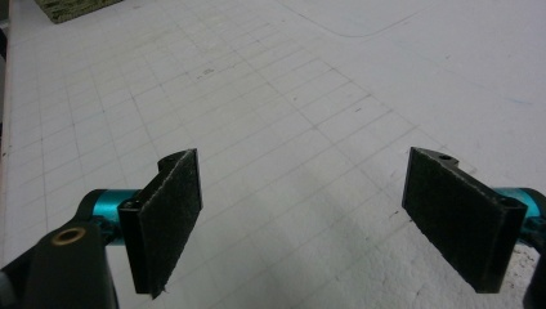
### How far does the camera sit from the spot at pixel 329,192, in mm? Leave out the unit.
151

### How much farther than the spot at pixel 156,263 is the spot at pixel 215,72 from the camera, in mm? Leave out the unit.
163

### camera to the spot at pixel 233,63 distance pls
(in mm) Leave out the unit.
239

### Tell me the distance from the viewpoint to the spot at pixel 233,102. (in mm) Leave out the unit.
207

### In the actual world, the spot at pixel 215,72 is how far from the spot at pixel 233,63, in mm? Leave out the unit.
18

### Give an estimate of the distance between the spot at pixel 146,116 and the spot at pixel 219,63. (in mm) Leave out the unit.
77

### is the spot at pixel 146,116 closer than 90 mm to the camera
No

